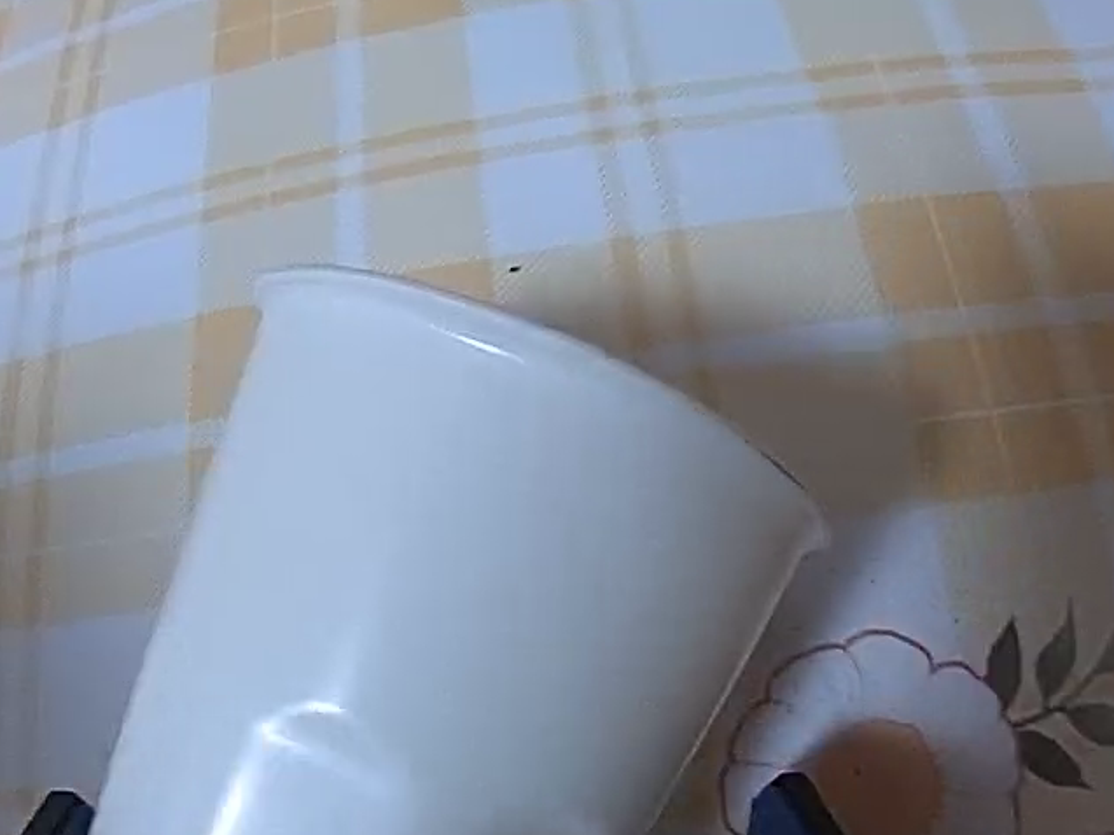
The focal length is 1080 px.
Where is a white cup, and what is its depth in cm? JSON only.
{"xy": [438, 674], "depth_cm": 8.7}
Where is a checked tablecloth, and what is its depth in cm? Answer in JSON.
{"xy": [1048, 219], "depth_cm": 13.8}
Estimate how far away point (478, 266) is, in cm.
16.0
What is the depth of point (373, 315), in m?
0.088
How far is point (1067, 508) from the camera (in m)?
0.126
